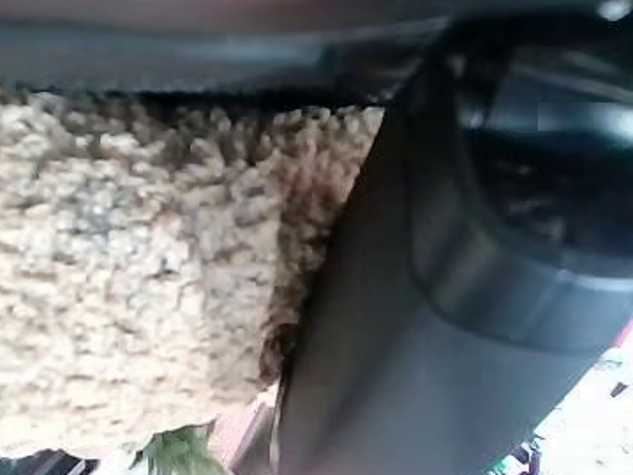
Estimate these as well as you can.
**How far are the point at (369, 297) and the point at (385, 219) from each other (cm)? No need to be exact. Reply in plain English.**
My estimate is 1 centimeter.

**how far the point at (129, 66) from the point at (215, 308)
Report lengths in cm. No need to be exact. Reply in plain English.**
That's roughly 3 centimeters.

**Estimate the distance from the camera to the point at (48, 48). Report lengths in cm. No need to be exact. Reply in plain English.**
Somewhere near 6 centimeters.

**I need the actual distance from the point at (48, 48) to the point at (395, 13), not the on-screen one. Report lengths in cm. No need to be exact. Reply in plain English.**
Just about 4 centimeters.

**Camera-to-point at (395, 13) range (cm)? No need to be exact. Reply in plain English.**
Depth: 6 centimeters.

**From the camera, how far is the point at (369, 297) (cm)? No need to be exact. Reply in plain English.**
Depth: 7 centimeters.

